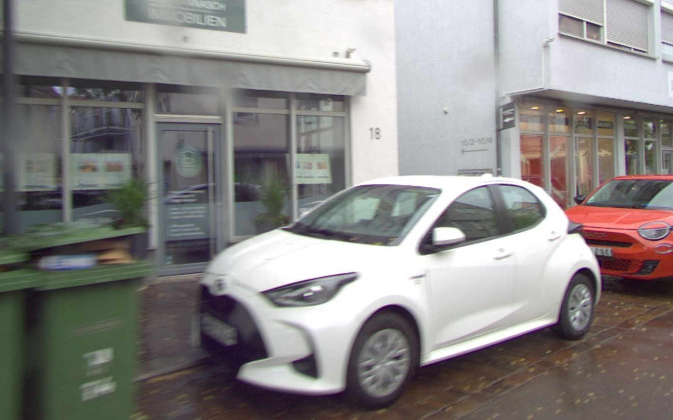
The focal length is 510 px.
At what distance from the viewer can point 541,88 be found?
11.2 metres

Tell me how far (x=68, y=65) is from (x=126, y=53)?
749 millimetres

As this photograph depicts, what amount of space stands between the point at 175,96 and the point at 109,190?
3.12 metres

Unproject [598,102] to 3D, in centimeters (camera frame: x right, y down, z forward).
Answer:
(644, -261, 1325)

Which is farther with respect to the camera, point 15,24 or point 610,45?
point 610,45

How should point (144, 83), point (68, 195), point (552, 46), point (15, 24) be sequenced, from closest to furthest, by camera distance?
point (15, 24), point (68, 195), point (144, 83), point (552, 46)

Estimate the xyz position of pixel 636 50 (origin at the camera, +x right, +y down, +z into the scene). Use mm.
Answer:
(7332, -3805, 13144)

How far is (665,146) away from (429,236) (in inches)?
578

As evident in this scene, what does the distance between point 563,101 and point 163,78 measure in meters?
9.48

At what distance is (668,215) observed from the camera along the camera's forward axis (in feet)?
23.0

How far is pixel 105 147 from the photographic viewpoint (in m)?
6.58

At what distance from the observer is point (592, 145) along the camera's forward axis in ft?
46.8

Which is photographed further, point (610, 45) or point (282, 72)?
point (610, 45)

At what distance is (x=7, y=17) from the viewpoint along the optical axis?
3.45 m

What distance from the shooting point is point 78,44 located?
605 centimetres

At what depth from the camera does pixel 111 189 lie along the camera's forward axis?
6167 mm

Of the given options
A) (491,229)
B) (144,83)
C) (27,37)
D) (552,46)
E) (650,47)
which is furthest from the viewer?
(650,47)

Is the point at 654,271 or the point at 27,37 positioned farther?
the point at 654,271

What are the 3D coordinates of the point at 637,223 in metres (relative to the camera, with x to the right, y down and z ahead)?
(3.80, 0.14, 6.96)

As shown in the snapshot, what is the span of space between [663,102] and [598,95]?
3064 millimetres

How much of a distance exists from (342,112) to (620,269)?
448 centimetres

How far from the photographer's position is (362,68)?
326 inches

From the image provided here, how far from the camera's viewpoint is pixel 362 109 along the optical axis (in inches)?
340
